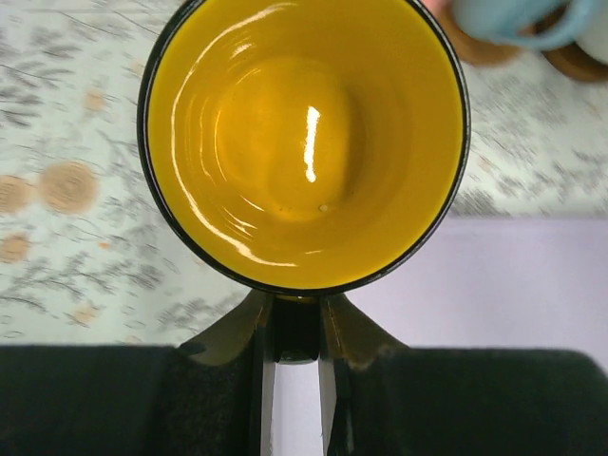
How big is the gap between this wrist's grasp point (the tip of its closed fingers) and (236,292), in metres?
0.127

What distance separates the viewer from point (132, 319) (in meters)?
0.255

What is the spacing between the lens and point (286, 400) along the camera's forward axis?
25.7cm

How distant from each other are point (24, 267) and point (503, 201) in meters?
0.361

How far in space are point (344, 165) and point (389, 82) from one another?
0.094 feet

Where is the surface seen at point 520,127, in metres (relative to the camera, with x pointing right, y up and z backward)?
(0.180, 0.089, -0.308)

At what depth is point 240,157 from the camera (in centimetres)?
11.6

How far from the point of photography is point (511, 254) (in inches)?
11.43

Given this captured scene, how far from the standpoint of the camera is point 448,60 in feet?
0.312

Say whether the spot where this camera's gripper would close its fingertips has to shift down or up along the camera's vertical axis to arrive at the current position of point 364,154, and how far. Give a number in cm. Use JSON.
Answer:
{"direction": "up", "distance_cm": 4.5}

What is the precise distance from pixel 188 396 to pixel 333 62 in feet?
0.336

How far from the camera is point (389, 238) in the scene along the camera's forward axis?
104mm

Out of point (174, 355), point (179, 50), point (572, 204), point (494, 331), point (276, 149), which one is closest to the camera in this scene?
point (174, 355)

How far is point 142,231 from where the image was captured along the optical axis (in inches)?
10.35

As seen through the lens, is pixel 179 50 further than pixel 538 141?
No

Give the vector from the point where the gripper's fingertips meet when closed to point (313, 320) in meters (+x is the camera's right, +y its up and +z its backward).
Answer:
(0.006, -0.009, 0.035)

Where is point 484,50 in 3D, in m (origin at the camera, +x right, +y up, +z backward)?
(0.149, 0.153, -0.306)

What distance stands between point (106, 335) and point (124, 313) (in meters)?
0.018

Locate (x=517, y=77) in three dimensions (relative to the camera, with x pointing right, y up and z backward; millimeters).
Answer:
(181, 134, -314)

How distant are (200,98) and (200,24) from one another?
0.062ft

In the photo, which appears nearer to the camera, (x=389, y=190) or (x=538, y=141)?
(x=389, y=190)

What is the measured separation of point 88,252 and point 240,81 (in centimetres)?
20.5

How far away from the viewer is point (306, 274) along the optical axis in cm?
10.2

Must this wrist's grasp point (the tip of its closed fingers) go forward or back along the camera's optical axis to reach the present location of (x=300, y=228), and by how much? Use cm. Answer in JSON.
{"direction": "back", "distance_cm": 3.1}

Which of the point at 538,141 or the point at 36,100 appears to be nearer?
the point at 36,100

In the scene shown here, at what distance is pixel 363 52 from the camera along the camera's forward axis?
10.6 cm

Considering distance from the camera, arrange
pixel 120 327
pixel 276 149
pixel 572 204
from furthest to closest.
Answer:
pixel 572 204
pixel 120 327
pixel 276 149
